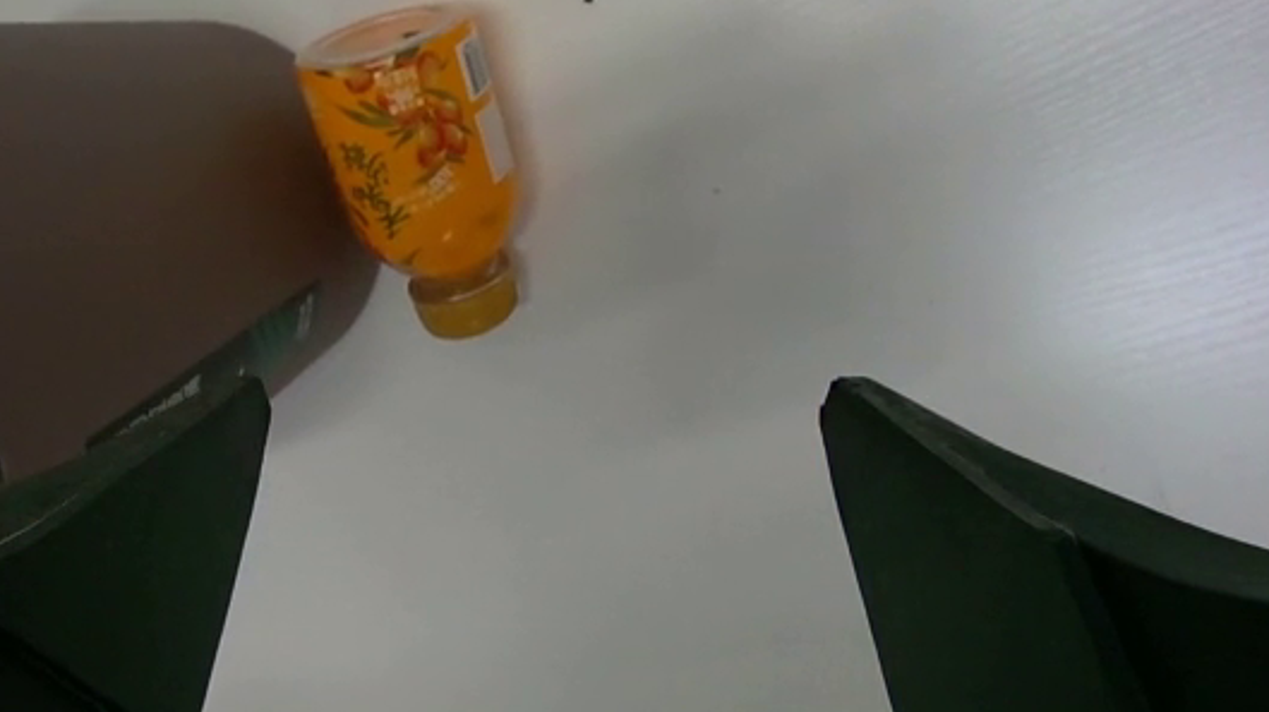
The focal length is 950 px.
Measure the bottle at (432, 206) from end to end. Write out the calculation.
True span ≈ 12.2 cm
Opposite edges: (377, 15), (469, 335)
Span in the image = √((469 - 377)² + (335 - 15)²) = 333 px
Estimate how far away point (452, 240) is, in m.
0.331
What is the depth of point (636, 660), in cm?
42.7
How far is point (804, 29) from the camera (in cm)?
32.5
